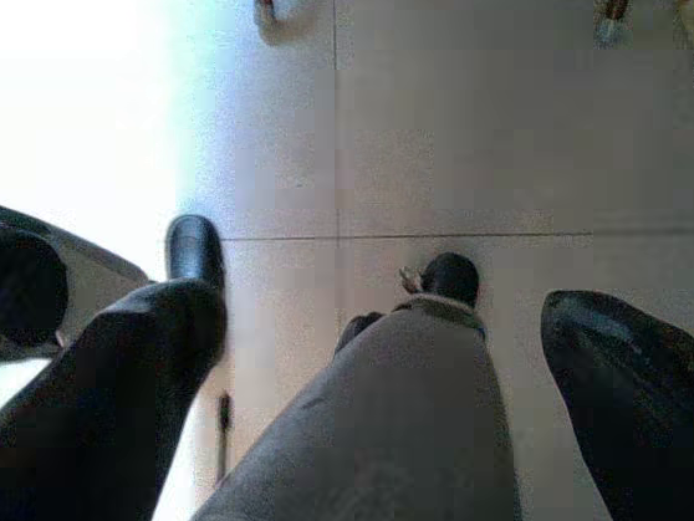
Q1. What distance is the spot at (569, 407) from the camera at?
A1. about 9.0 cm

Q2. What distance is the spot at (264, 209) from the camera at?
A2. about 59.3 cm

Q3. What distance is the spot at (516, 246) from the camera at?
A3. about 57.2 cm

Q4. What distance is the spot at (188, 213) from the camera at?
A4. about 59.9 cm

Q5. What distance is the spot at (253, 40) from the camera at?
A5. about 58.9 cm

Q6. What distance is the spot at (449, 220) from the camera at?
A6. about 57.7 cm

